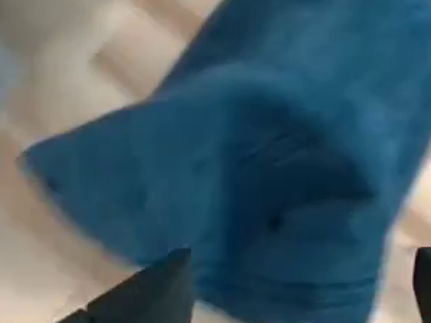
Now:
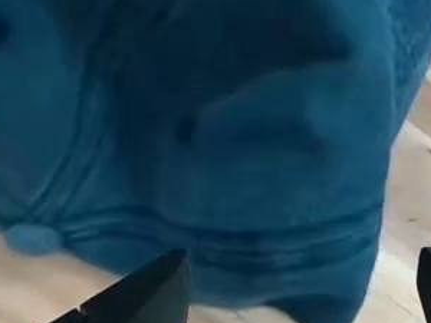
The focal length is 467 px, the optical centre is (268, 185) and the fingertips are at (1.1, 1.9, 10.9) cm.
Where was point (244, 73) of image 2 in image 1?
[316, 198]
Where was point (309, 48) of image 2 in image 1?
[353, 190]
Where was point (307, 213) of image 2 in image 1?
[340, 275]
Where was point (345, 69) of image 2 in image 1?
[371, 204]
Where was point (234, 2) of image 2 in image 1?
[317, 164]
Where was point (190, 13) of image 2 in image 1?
[289, 165]
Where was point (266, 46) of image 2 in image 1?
[330, 187]
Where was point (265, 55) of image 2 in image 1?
[329, 191]
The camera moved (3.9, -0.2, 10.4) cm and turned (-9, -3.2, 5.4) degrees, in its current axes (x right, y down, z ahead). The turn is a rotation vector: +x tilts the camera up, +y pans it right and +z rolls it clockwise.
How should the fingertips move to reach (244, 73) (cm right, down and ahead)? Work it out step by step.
Match in image 1: (316, 198)
Lens distortion: small
Without the rotation = (316, 198) rotated by (9, 3.2, -5.4) degrees = (341, 118)
Parallax in x = 341 − 244 = 97 px
Pixels from centre = 341 − 268 = 73 px
Depth = (focal length × move right − pixels from centre × move ahead) ÷ parallax = (467 × 3.9 − 73 × 10.4) ÷ 97 = (1821.3 − 759.2) ÷ 97 = 1062.1 ÷ 97 = 10.9 cm
Right of the camera = (x − centre x) × depth ÷ focal length = (244 − 268) × 10.9 ÷ 467 = -0.6 cm
Down from the camera = (y − centre y) × depth ÷ focal length = (73 − 185) × 10.9 ÷ 467 = -2.6 cm
From the fingertips = (right, down, depth) − fingertips = (-0.6, -2.6, 10.9) − (1.1, 1.9, 10.9) = (-1.7, -4.5, 0.0) cm
Between the fingers? no
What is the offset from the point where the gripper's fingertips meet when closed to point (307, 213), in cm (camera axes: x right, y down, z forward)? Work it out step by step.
Match in image 1: (340, 275)
Lens distortion: small
Without the rotation = (340, 275) rotated by (9, 3.2, -5.4) degrees = (370, 193)
Parallax in x = 370 − 307 = 63 px
Pixels from centre = 370 − 268 = 102 px
Depth = (focal length × move right − pixels from centre × move ahead) ÷ parallax = (467 × 3.9 − 102 × 10.4) ÷ 63 = (1821.3 − 1060.8) ÷ 63 = 760.5 ÷ 63 = 12.1 cm
Right of the camera = (x − centre x) × depth ÷ focal length = (307 − 268) × 12.1 ÷ 467 = 1.0 cm
Down from the camera = (y − centre y) × depth ÷ focal length = (213 − 185) × 12.1 ÷ 467 = 0.7 cm
From the fingertips = (right, down, depth) − fingertips = (1.0, 0.7, 12.1) − (1.1, 1.9, 10.9) = (-0.1, -1.2, 1.2) cm
Between the fingers? no
